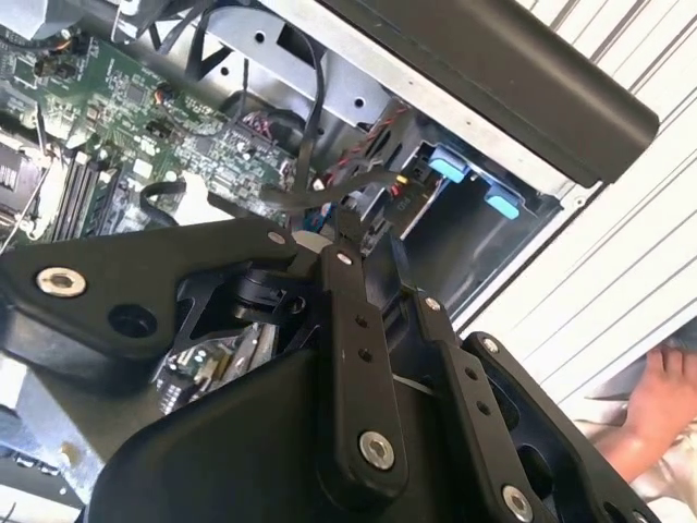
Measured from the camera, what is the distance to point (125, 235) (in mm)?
83

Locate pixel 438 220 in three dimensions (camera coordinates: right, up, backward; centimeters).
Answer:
(6.4, 2.8, -30.5)

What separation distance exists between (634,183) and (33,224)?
0.512 metres

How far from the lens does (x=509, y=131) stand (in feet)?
0.560

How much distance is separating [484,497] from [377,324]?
0.127 feet

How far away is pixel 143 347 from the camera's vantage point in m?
0.065

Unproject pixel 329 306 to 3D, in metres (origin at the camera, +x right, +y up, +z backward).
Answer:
(-0.004, -0.010, -0.093)

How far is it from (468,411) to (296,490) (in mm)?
36

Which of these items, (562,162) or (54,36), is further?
(54,36)

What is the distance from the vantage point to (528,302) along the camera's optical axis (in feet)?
1.365

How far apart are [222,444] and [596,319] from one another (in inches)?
17.68

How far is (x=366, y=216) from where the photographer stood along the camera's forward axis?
218 millimetres

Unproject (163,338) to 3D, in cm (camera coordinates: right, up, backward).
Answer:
(-2.9, -1.2, -6.8)

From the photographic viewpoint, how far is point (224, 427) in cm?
6.4

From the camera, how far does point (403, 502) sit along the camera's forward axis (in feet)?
0.215

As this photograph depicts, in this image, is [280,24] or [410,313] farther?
[280,24]

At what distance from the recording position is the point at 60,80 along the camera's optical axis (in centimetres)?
31.1

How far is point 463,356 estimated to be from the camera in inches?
3.82

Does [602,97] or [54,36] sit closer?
[602,97]

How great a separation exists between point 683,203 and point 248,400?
420mm

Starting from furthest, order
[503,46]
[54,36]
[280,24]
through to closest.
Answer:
[54,36] > [280,24] > [503,46]

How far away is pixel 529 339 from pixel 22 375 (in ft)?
1.466

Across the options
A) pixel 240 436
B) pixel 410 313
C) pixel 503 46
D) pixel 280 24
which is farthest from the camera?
pixel 280 24
